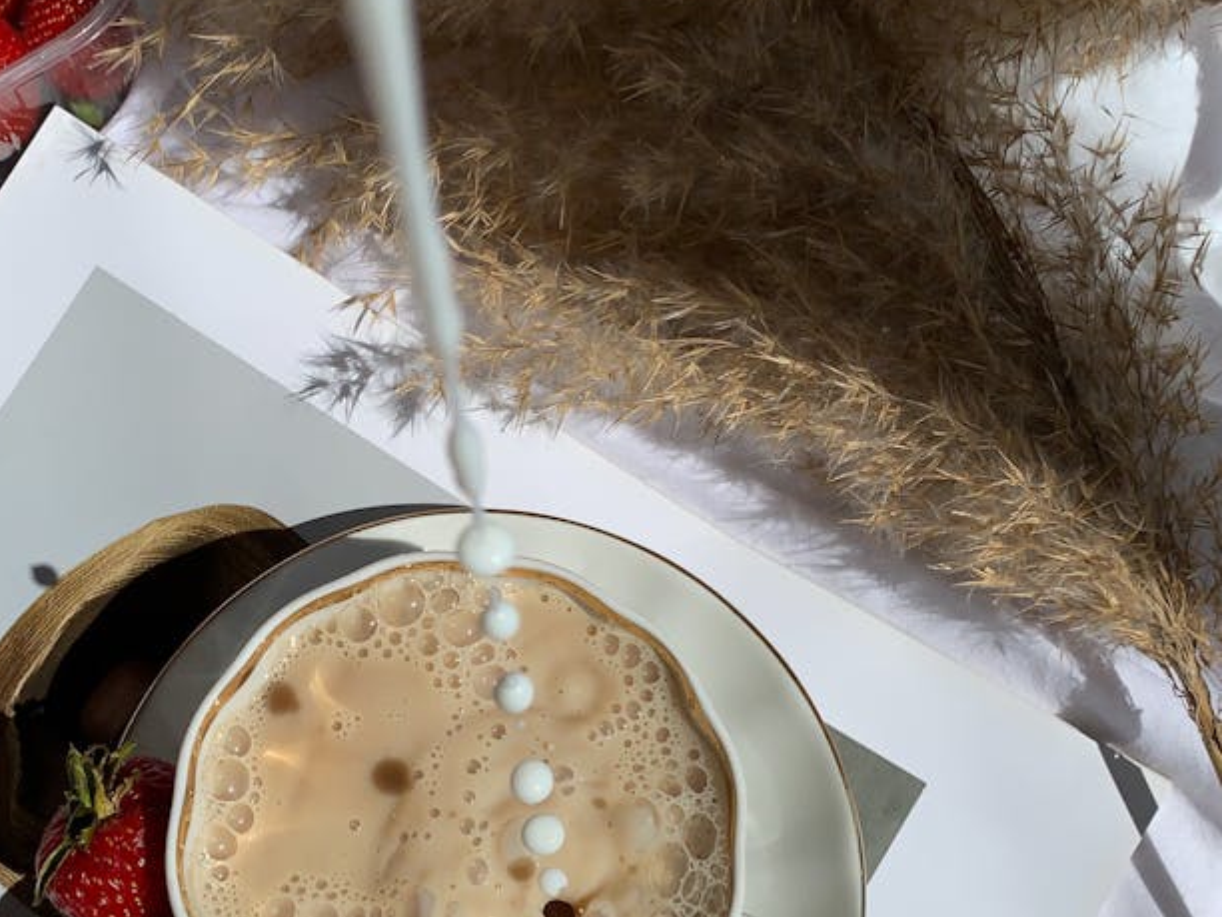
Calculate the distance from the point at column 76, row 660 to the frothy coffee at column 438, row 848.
0.105 m

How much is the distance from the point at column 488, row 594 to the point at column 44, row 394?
0.128 m

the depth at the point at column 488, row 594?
0.426 m

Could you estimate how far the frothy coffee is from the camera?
0.424 m

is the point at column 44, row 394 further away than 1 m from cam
no

